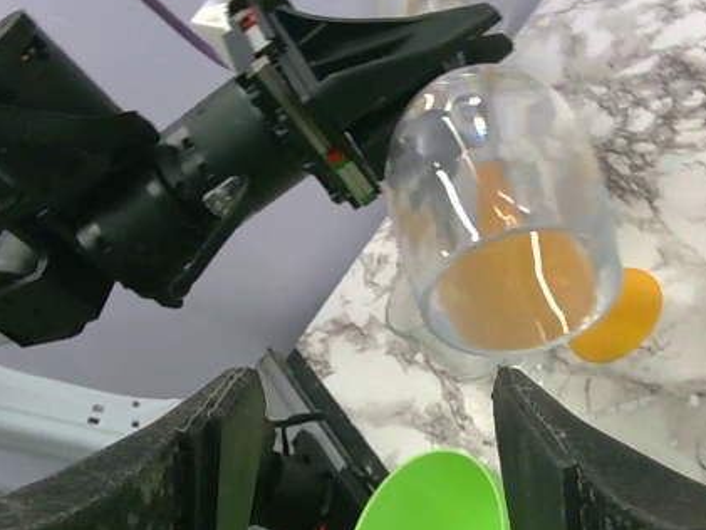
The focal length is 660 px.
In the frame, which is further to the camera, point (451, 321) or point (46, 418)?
point (46, 418)

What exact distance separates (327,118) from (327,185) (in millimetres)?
37

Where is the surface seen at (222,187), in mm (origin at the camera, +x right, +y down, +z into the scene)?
(-58, -34, 301)

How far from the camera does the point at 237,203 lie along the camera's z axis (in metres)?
0.303

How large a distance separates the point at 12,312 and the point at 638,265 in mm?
392

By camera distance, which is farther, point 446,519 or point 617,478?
point 446,519

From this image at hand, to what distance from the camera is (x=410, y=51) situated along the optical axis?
268mm

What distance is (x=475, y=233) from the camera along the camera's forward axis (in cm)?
20.1

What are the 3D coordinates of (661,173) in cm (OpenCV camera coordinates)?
(23.4, -6.9, 48.5)

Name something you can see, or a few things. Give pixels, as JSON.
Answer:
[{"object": "clear wine glass", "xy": [505, 203]}]

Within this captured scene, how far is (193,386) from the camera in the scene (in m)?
0.824

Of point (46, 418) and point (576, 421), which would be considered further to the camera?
point (46, 418)

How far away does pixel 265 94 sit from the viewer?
0.877 ft

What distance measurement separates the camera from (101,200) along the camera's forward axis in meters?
0.308

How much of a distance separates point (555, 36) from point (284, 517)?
573 millimetres

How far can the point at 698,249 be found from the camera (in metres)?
0.422

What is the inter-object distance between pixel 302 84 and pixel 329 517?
1.317ft

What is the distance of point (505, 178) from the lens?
206mm
